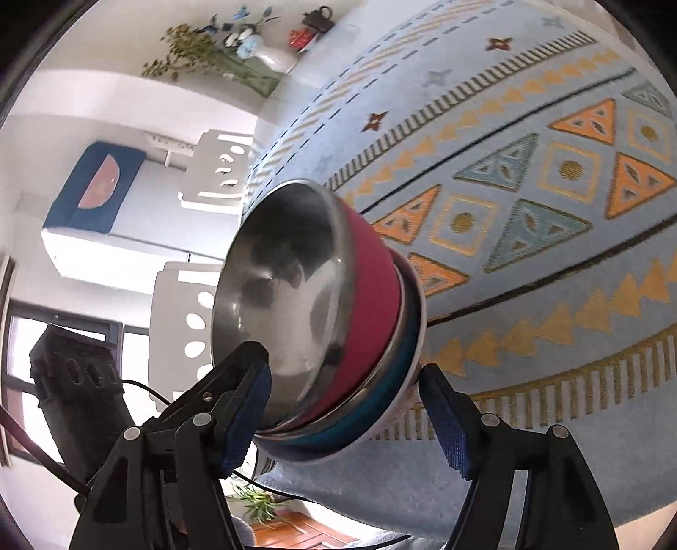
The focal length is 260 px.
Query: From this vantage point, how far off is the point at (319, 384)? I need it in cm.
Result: 8.7 centimetres
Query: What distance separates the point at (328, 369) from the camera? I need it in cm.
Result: 8.6 centimetres
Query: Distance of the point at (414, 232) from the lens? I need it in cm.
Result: 20.9 centimetres
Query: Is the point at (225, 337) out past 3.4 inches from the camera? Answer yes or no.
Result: Yes
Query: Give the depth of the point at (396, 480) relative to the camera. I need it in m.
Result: 0.176 metres
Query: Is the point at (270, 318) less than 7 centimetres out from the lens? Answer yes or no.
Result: No
